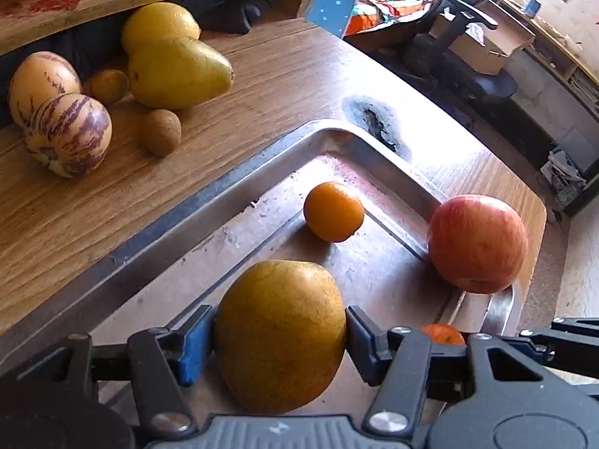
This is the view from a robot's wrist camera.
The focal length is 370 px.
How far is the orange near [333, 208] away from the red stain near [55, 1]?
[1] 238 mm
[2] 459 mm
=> 1
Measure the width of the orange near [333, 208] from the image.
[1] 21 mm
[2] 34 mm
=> 2
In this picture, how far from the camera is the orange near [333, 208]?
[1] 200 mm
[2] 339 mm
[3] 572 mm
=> 1
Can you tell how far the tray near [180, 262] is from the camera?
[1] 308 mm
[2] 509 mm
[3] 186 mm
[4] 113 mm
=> 3
